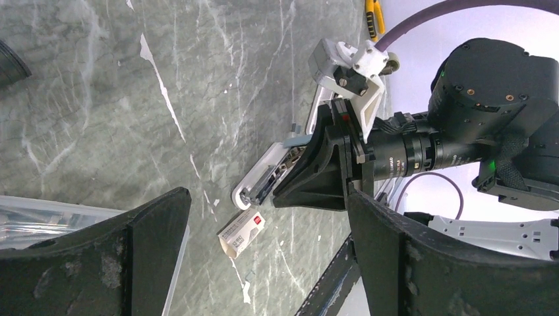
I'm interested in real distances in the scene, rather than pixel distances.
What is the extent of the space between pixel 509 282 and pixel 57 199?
0.249 metres

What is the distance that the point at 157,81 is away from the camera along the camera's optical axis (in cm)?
25.2

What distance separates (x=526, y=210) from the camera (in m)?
0.731

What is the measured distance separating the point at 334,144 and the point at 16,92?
0.222 m

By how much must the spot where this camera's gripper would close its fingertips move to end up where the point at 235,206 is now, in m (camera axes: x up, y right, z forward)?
(-0.037, -0.045, 0.186)

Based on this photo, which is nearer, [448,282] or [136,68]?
[448,282]

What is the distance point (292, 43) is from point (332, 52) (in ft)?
0.683

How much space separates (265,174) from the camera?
35.4 cm

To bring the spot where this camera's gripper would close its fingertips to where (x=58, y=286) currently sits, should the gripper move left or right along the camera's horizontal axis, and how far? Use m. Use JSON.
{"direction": "left", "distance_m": 0.042}

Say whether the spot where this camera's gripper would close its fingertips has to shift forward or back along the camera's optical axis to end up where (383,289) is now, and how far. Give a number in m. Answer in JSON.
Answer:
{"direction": "back", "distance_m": 0.051}

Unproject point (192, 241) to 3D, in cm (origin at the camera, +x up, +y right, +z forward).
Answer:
(-8.4, -8.9, 29.2)

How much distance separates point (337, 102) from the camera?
0.265m

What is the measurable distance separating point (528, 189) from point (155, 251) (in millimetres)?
272

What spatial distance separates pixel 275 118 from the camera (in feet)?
1.254

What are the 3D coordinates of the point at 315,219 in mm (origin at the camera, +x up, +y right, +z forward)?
(-101, 62, 481)

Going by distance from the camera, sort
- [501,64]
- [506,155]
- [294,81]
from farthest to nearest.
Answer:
[294,81], [506,155], [501,64]

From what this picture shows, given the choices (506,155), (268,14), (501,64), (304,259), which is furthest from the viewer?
(304,259)

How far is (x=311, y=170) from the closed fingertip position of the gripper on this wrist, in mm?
128

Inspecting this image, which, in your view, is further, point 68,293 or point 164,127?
point 164,127

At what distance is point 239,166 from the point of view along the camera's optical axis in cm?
33.7

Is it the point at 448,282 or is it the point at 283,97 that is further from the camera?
the point at 283,97

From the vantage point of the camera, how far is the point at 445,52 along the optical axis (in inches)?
26.34

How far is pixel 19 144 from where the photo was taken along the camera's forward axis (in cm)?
18.3

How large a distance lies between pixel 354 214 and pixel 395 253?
0.047 metres

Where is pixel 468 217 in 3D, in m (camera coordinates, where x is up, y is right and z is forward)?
(-0.170, 0.558, 0.830)

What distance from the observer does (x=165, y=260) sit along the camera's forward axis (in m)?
0.118

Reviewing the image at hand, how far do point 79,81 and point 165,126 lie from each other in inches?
2.90
